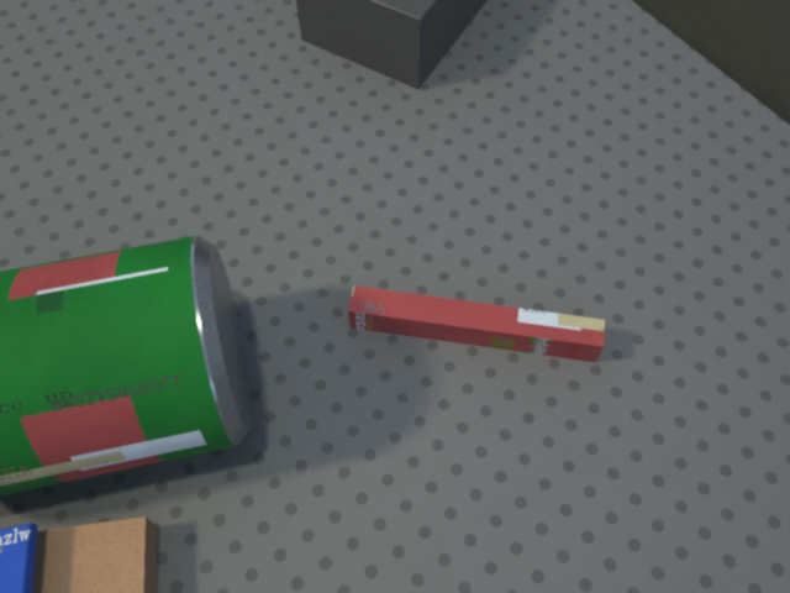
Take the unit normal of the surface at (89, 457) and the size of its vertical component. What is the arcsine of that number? 11 degrees
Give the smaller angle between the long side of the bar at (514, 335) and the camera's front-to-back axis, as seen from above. 80 degrees
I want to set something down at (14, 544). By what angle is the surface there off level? 15 degrees
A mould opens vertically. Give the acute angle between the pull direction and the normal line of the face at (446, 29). 90 degrees
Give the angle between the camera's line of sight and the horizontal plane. 61 degrees
